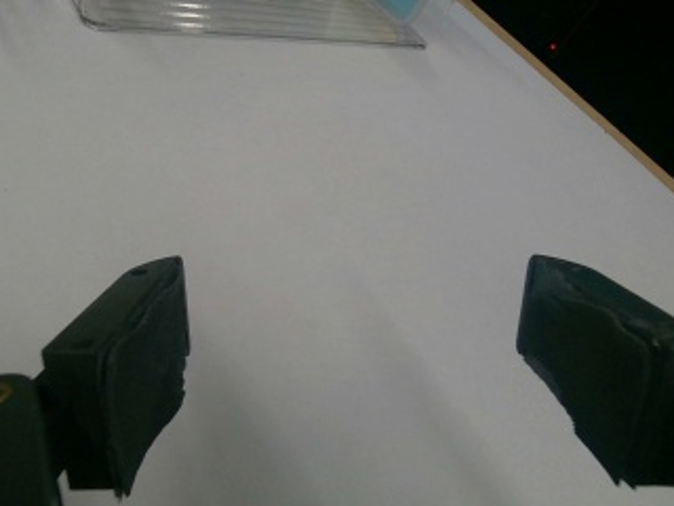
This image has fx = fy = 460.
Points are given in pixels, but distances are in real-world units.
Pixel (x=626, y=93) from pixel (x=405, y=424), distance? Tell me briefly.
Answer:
Roughly 70.0 inches.
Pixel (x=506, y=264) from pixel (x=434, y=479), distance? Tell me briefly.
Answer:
Roughly 4.7 inches.
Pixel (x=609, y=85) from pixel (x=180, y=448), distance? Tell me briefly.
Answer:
Roughly 73.7 inches.
